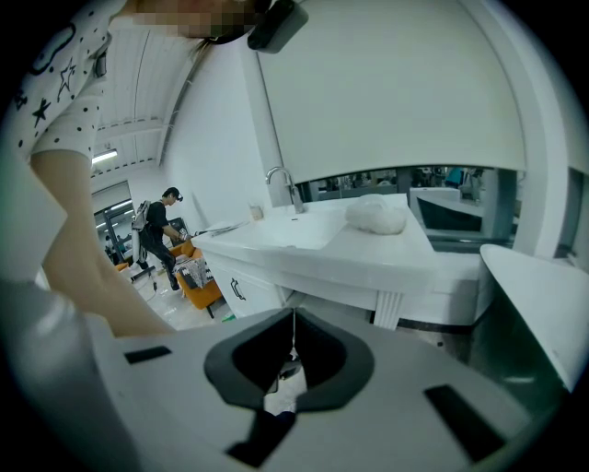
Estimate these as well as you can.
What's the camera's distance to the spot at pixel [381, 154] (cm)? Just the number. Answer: 60.5
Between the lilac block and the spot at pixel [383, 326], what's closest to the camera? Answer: Not visible.
